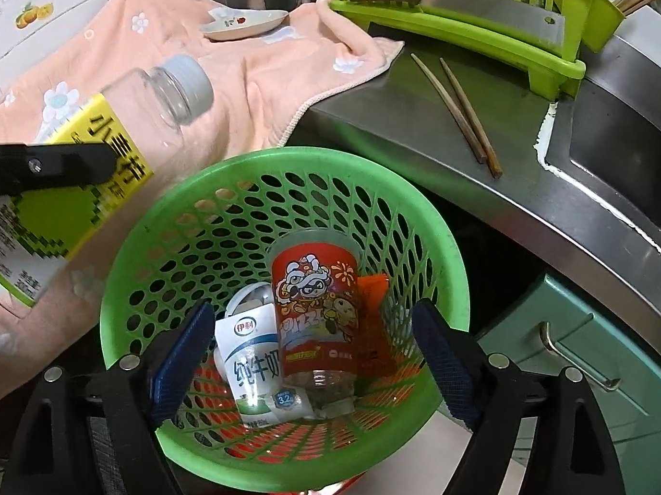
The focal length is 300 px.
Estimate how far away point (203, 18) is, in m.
0.51
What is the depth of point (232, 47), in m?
0.43
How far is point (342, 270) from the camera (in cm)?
23.7
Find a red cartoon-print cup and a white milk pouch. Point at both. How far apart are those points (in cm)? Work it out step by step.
Red cartoon-print cup: pixel (313, 265), depth ≈ 23.4 cm
White milk pouch: pixel (246, 338), depth ≈ 24.4 cm
Difference in the image plane ≈ 9.1 cm
Depth difference = 24.4 - 23.4 = 1.0 cm
Total distance = sqrt(difference in the image plane^2 + depth difference^2) = sqrt(9.1^2 + 1.0^2) = 9.2 cm
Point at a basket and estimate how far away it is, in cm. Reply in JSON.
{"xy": [201, 242], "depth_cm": 29.6}
